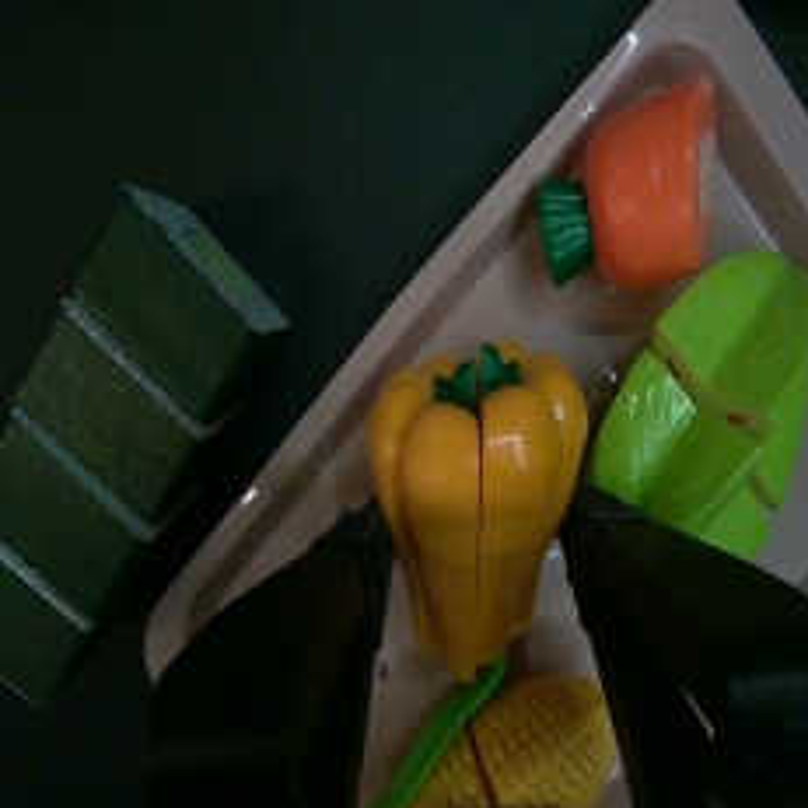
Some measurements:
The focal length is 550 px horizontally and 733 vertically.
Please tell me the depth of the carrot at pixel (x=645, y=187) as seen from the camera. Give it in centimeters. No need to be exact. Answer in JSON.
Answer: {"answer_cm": 12}
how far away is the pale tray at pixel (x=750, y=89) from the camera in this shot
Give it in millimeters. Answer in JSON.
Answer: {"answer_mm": 138}
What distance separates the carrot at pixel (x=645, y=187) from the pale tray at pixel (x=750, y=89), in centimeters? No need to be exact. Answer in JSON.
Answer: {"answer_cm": 5}
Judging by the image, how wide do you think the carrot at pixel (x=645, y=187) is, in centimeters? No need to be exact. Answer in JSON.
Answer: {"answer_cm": 3}
